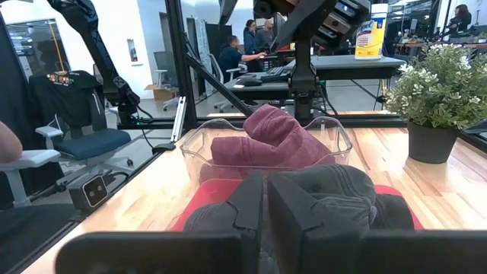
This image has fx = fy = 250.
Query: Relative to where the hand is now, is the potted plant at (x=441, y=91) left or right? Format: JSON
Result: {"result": "right"}
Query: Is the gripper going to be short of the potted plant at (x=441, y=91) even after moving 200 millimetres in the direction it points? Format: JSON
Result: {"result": true}
